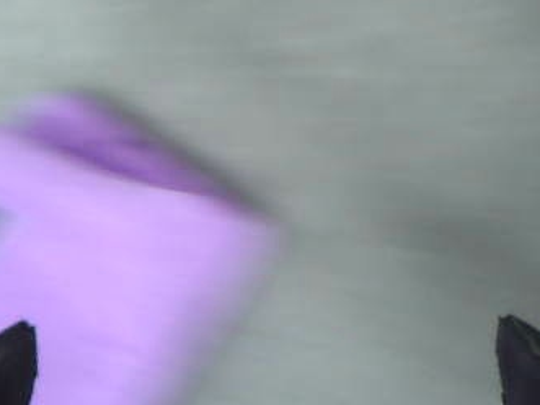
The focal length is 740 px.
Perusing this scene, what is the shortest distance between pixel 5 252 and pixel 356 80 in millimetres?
148

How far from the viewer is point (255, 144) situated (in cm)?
27.5

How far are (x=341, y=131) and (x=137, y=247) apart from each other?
0.085 meters

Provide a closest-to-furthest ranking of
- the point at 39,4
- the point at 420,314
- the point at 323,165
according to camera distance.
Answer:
the point at 420,314 < the point at 323,165 < the point at 39,4

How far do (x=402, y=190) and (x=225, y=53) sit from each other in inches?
3.51

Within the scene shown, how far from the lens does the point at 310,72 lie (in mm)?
275

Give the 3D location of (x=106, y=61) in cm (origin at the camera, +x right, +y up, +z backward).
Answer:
(-6.7, 5.8, -30.2)

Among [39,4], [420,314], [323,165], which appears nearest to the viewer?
[420,314]

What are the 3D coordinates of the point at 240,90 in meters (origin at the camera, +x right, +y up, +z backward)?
(-0.011, 0.043, -0.281)

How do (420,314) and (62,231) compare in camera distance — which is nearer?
(420,314)

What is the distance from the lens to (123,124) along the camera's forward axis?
293mm

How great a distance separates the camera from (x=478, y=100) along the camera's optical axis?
25.5cm

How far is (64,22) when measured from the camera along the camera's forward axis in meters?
0.313

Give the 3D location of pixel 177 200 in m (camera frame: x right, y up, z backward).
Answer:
(-0.034, 0.001, -0.268)

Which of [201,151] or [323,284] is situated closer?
[323,284]

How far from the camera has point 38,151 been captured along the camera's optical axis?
0.283 meters

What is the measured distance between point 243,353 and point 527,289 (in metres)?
0.097

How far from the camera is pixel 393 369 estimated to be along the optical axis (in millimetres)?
243

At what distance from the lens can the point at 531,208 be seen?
0.794 ft

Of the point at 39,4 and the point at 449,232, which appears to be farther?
the point at 39,4

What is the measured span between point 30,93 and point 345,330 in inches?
6.51

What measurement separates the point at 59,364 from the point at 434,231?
14.2 centimetres

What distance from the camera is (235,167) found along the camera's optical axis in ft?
0.903
